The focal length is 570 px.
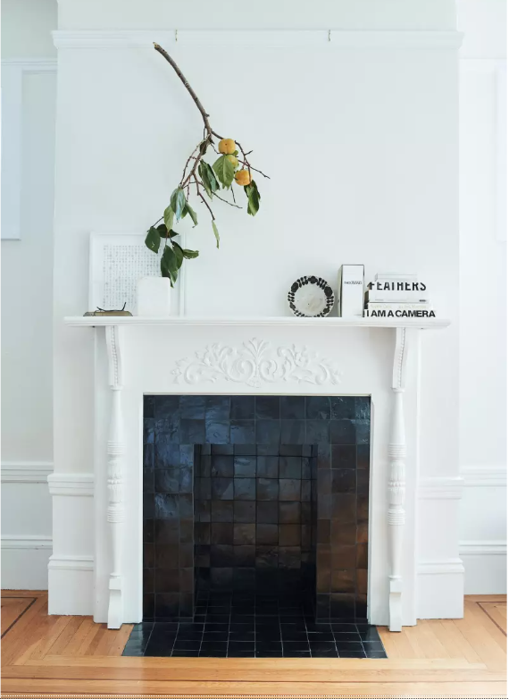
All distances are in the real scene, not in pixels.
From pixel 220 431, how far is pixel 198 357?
322mm

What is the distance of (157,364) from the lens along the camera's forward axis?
2393 mm

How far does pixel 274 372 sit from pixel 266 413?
0.18 metres

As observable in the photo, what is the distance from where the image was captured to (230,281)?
2.44 meters

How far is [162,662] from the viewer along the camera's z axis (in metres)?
2.09

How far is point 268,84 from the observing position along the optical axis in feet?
7.97

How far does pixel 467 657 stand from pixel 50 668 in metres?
1.54

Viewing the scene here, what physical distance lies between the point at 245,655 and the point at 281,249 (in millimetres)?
1599

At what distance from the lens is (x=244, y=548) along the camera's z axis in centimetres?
260

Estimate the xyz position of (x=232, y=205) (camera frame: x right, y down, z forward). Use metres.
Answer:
(-0.09, -0.61, 2.42)

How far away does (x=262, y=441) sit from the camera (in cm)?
241

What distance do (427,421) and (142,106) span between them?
5.96 ft

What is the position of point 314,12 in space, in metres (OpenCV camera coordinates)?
(0.25, -1.42, 2.42)

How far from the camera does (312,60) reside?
2424 millimetres

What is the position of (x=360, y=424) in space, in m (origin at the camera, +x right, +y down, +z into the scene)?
(0.44, 0.31, 2.40)

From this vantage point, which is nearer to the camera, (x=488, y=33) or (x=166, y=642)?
(x=166, y=642)

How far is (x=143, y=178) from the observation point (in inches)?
96.3

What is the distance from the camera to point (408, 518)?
7.82 feet

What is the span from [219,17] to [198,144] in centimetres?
55

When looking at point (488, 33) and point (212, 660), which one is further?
point (488, 33)
